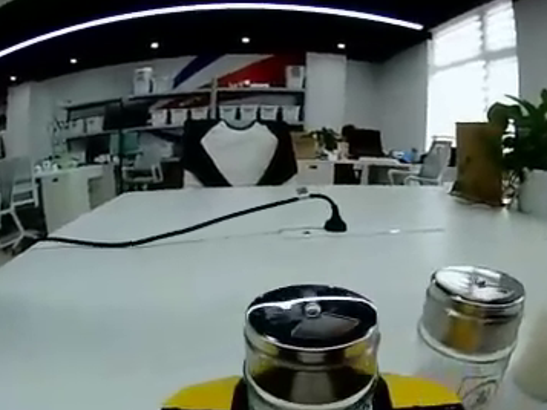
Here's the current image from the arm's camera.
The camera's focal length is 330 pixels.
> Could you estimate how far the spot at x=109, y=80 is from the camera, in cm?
483.2cm
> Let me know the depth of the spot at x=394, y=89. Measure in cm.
485.4cm
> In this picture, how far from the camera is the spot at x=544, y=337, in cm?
12.6cm
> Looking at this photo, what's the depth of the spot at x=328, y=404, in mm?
77mm
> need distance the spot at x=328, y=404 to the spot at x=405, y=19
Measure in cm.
444.1cm
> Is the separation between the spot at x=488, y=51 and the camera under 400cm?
Yes
